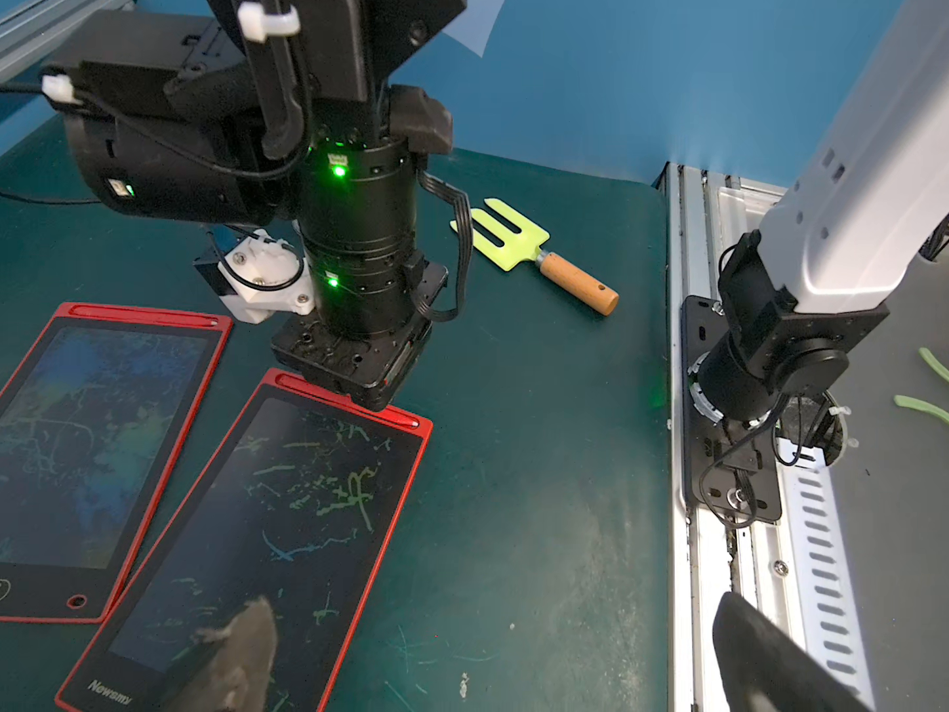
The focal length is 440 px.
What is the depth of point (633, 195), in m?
0.51
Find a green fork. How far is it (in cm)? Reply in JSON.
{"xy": [508, 235], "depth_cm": 45.0}
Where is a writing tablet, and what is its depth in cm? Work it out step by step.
Location: (281, 524)
Edge pixels: (162, 532), (363, 610)
Size in the image = √((363 - 162)² + (610 - 532)²) = 216 px
Real size ≈ 14.3 cm
Depth = focal length · real size / size in the image = 440 · 14.3 / 216 = 29.1 cm
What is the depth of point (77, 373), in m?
0.34
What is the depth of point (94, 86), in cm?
14.8
